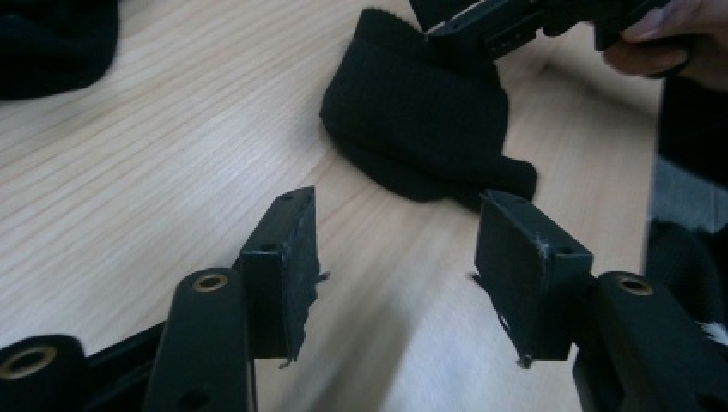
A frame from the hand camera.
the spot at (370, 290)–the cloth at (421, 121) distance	7.7 centimetres
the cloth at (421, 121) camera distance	15.9 centimetres
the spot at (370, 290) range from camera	12.2 centimetres
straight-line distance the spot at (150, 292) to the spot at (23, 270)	3.2 centimetres
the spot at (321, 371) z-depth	10.5 centimetres
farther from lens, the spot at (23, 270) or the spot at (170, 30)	the spot at (170, 30)
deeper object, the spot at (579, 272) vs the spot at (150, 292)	the spot at (150, 292)
